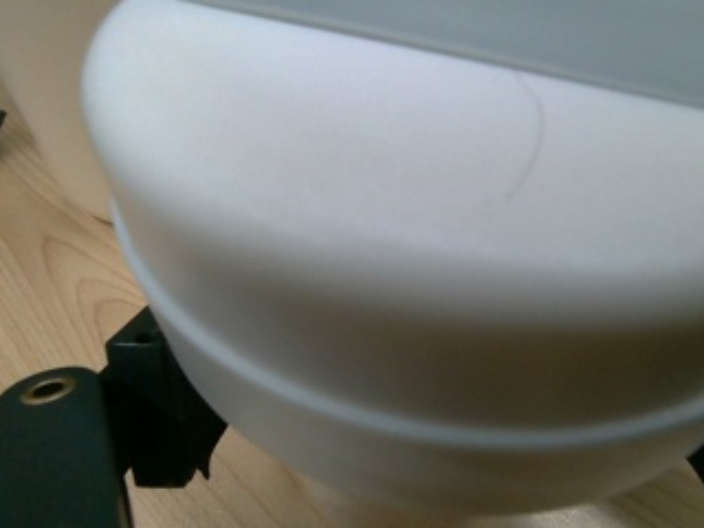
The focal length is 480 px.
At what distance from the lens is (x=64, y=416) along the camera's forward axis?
0.06m

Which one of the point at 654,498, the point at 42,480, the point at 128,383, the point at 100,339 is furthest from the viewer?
the point at 100,339

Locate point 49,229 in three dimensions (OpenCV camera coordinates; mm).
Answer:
(-122, -14, 204)

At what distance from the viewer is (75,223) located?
0.21 metres

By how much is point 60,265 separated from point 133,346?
0.462ft

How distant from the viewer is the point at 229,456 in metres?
0.14

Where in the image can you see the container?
(478,273)

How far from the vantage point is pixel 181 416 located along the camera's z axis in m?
0.08

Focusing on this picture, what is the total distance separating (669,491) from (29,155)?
0.29 m

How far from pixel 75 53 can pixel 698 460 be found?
18.3cm

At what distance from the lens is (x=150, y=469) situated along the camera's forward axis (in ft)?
0.26

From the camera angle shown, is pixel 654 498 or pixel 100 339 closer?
pixel 654 498

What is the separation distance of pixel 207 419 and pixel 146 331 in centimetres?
1.8

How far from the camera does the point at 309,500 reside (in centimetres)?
13.0

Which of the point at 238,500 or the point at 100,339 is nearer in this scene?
the point at 238,500

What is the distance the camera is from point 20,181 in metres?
0.23

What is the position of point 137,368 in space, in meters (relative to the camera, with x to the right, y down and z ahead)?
(-0.032, 0.016, 0.076)

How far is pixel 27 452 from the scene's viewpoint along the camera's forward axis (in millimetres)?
59
